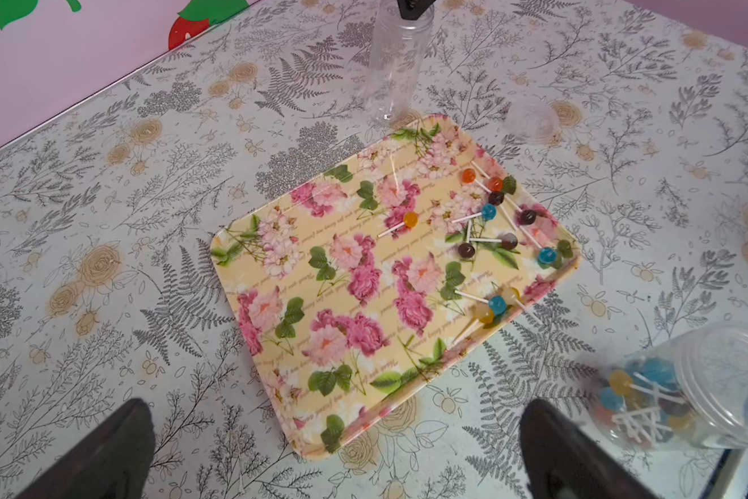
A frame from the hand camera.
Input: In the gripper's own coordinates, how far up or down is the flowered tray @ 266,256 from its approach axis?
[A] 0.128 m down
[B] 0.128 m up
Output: [A] 0.128 m down
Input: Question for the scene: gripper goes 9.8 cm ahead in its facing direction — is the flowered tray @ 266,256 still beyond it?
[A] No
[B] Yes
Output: [B] Yes
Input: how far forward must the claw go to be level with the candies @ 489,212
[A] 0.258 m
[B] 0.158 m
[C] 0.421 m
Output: [A] 0.258 m
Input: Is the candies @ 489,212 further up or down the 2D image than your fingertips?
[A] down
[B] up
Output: [B] up
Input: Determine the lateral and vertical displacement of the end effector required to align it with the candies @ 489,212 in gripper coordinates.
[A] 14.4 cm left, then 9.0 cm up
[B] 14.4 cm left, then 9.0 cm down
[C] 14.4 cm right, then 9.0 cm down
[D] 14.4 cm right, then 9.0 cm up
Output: [C] 14.4 cm right, then 9.0 cm down
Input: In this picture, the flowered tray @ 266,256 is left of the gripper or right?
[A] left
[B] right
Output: [A] left
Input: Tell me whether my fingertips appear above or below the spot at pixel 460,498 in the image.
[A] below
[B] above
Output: [B] above
